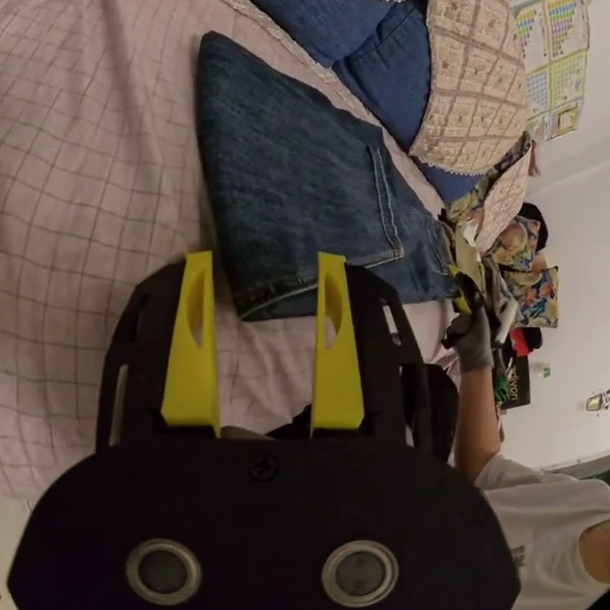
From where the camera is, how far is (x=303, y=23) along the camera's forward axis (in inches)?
26.33

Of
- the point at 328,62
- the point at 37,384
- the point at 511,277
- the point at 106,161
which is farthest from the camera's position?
the point at 511,277

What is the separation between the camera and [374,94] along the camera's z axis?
3.611 ft

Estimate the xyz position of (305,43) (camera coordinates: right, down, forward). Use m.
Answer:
(0.041, -1.016, 0.781)

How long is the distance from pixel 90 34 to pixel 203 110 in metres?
0.236

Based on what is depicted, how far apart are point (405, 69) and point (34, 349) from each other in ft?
5.221

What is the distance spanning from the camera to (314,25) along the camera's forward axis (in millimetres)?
683

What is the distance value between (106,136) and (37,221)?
5.51 inches

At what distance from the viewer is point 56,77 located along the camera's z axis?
174 millimetres

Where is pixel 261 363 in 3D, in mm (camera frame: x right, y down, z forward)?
(-64, 90, 420)

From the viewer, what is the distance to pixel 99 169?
23.5cm

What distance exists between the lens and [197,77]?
34.9 cm

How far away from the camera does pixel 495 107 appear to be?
4.378 ft

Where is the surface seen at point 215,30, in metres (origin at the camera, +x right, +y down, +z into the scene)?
(-0.187, -0.617, 0.400)

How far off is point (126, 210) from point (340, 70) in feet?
4.263

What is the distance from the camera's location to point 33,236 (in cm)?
18.5

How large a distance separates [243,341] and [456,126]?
1816 millimetres

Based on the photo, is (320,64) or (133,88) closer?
(133,88)

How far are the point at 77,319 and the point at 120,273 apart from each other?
0.230 feet

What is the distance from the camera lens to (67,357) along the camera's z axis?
214mm

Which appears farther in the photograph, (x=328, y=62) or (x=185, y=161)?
(x=328, y=62)

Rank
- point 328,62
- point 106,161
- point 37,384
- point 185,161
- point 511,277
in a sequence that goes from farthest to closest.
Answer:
point 511,277 > point 328,62 > point 185,161 > point 106,161 > point 37,384

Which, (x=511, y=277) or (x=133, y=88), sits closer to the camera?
(x=133, y=88)
